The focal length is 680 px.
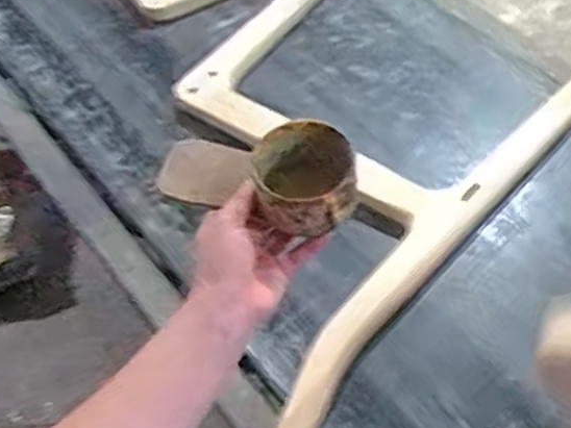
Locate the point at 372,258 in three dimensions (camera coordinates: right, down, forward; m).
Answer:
(0.108, 0.055, 0.828)

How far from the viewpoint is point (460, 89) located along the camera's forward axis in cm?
101.0

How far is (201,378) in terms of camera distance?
0.491 meters

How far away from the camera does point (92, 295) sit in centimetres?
173.6

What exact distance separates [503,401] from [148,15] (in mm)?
806

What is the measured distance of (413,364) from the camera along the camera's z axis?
28.59 inches

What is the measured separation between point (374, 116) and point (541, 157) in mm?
245

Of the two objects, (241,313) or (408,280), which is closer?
(241,313)

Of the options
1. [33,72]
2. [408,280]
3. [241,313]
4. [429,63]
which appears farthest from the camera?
[33,72]

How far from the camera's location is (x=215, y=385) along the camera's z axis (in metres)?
0.499

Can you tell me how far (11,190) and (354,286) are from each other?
1269 millimetres

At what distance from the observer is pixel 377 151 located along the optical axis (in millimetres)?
913

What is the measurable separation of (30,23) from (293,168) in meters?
0.788

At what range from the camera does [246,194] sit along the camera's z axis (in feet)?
1.835

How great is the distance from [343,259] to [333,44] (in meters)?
0.411

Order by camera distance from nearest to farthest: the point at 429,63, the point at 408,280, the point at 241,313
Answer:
the point at 241,313
the point at 408,280
the point at 429,63

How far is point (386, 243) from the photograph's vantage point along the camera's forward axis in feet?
2.723

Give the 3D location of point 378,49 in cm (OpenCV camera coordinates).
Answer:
(15.0, -26.0, 107.8)

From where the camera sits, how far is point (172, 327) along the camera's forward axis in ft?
1.638

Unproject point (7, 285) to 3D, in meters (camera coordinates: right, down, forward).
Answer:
(-0.613, 0.165, 1.691)

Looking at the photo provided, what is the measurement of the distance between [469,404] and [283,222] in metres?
0.317

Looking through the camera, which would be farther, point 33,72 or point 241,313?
point 33,72
